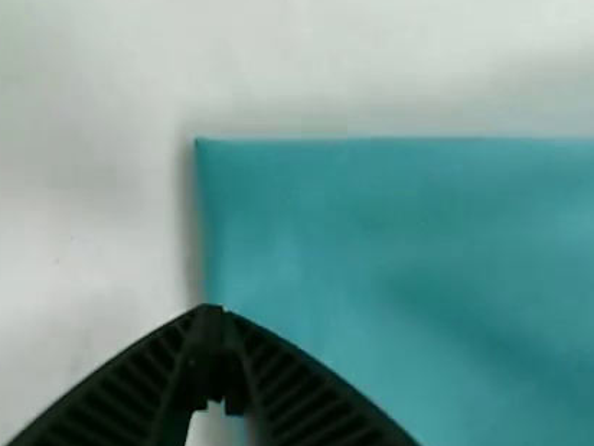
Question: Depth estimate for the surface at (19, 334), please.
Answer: around 158 millimeters

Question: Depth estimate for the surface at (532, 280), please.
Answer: around 160 millimeters

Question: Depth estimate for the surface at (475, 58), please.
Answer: around 142 millimeters

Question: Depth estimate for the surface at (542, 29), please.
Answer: around 141 millimeters

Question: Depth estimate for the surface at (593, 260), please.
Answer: around 160 millimeters

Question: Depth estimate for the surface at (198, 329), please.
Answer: around 120 millimeters

